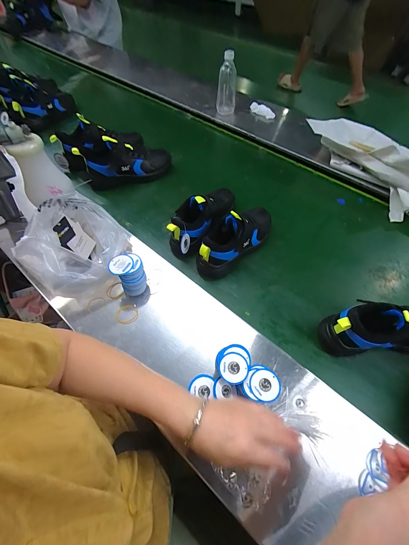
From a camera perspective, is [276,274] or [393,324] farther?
[276,274]

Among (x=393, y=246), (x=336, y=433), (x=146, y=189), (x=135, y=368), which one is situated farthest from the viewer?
(x=146, y=189)

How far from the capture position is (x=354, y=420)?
381 millimetres

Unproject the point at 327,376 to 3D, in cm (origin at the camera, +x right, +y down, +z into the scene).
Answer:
(23.7, 20.1, 45.1)

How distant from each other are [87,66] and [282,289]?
128.3 centimetres

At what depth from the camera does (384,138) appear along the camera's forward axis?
0.68 metres

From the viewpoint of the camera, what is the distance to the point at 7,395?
0.664 ft

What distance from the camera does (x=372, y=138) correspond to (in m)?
0.69

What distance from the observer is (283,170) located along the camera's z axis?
761 mm

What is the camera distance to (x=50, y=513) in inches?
7.65

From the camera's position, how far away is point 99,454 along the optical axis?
241 mm

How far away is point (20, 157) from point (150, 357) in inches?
19.69

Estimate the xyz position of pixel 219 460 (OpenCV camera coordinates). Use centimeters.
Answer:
(1.8, 22.5, 28.0)

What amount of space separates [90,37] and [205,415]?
6.214 ft

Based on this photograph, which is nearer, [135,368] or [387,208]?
[135,368]

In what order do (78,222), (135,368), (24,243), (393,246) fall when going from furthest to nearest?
(393,246) > (78,222) > (24,243) > (135,368)

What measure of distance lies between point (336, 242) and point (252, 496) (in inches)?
21.63

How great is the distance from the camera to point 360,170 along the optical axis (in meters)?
0.66

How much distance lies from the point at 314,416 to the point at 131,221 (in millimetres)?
609

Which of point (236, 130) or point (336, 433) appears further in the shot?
point (236, 130)

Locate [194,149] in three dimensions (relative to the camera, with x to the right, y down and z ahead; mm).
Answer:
(-39, -492, 933)

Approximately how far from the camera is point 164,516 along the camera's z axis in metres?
0.37

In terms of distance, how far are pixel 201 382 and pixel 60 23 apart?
5.798ft
